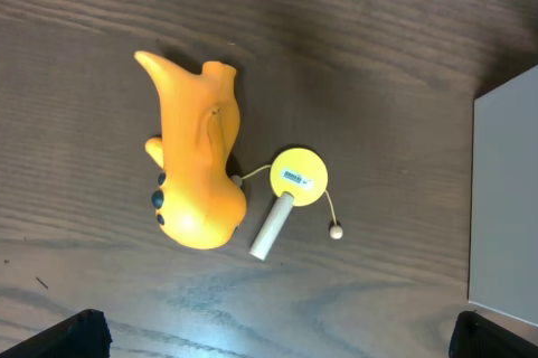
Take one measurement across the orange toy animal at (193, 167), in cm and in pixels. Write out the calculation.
Actual size ≈ 13.0 cm
Opposite edges: (185, 71), (200, 248)
Size in the image = √((200 - 185)² + (248 - 71)²) = 178 px
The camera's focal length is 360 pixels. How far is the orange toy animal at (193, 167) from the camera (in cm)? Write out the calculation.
Depth = focal length · actual size / size in the image = 360 · 13.0 / 178 = 26.3 cm
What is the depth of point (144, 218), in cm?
31.3
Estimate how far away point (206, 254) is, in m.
0.314
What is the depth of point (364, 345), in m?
0.317
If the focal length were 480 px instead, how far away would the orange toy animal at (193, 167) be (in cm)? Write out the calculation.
Depth = focal length · actual size / size in the image = 480 · 13.0 / 178 = 35.1 cm
